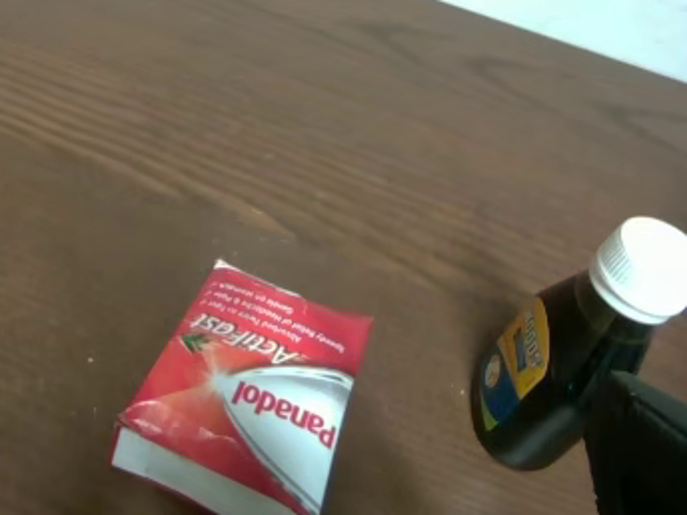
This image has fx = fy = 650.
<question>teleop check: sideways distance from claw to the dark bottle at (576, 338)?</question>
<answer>4.3 in to the right, approximately.</answer>
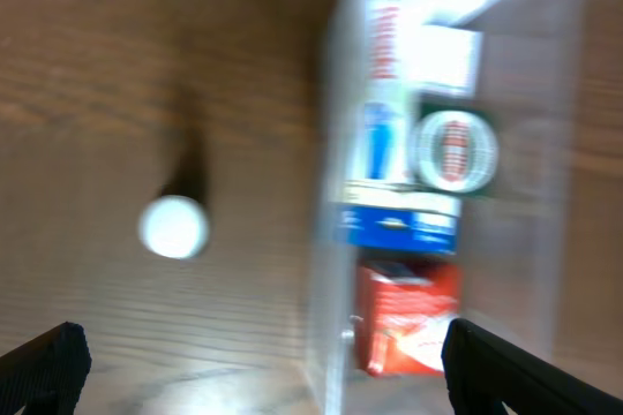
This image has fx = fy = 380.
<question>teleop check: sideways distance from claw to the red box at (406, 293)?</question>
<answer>4.3 in to the right, approximately.</answer>
